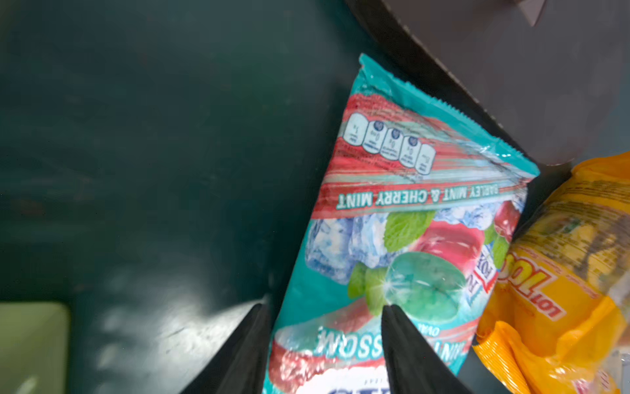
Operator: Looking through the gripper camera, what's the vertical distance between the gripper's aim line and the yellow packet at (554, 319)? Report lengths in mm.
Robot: Down 22 mm
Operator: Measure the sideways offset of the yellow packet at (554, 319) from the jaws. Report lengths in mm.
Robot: Right 123 mm
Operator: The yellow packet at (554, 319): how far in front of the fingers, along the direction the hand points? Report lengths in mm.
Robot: ~15 mm
